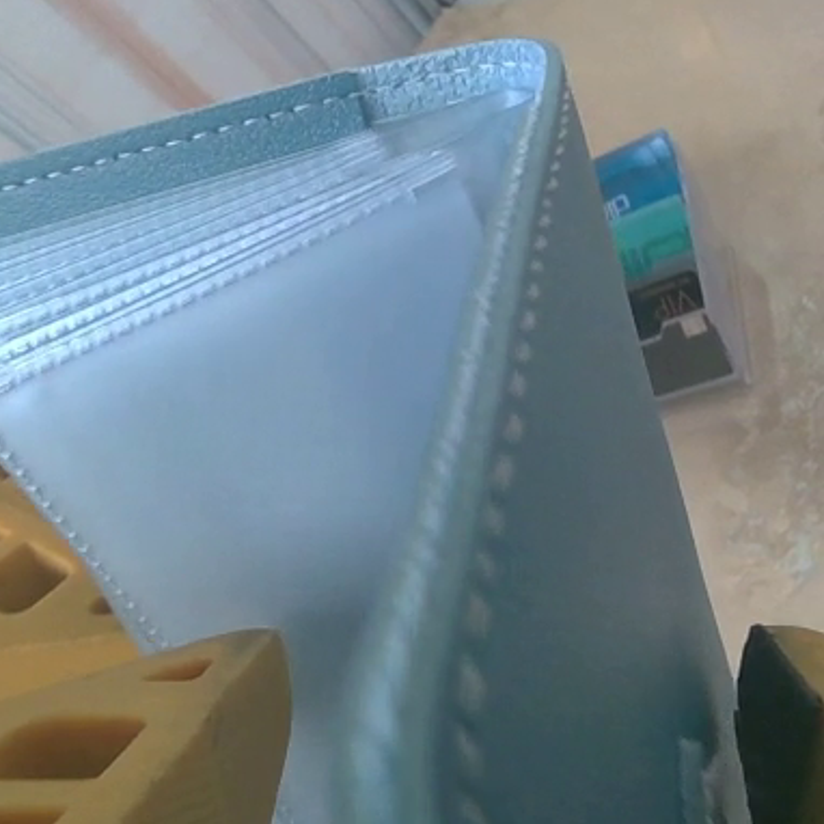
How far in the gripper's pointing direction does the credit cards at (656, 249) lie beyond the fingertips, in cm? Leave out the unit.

34

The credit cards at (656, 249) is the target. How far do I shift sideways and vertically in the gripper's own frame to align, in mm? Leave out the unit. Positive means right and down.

[67, 68]

